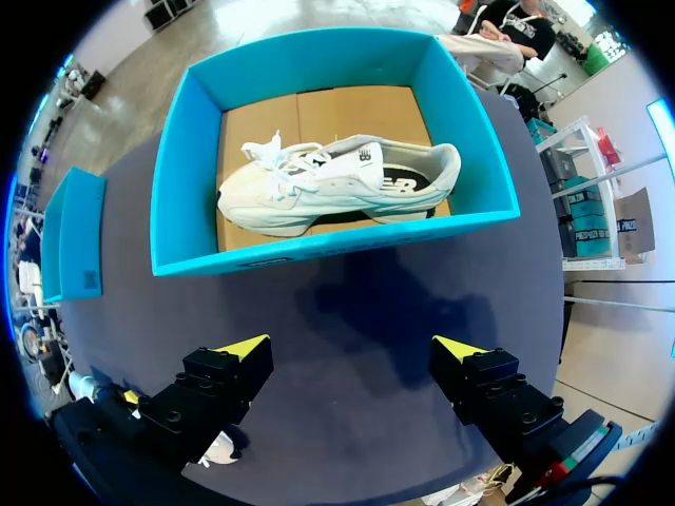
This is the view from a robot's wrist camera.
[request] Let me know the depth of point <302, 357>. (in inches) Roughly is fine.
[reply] about 12 in
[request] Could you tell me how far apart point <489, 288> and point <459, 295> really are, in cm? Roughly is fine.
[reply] about 6 cm
